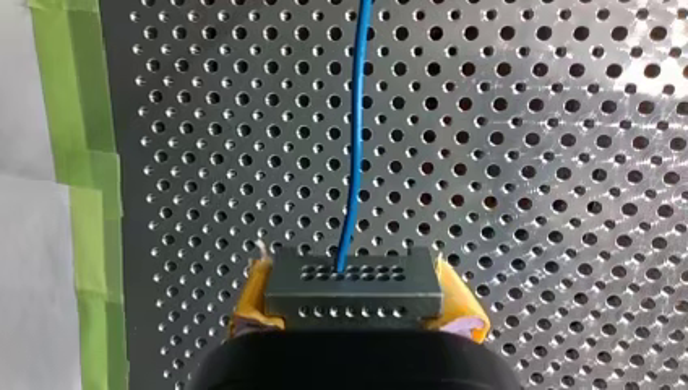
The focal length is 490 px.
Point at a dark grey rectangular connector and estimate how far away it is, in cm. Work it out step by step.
Pixel: (385, 294)
Edges: (266, 288), (440, 288)
Apparent span = 440 - 266 = 174 px
Actual span ≈ 4.0 cm
Depth = focal length * actual span / apparent span = 490 * 4.0 / 174 = 11.3 cm
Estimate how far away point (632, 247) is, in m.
0.300
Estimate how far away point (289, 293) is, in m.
0.110
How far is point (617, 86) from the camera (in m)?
0.279
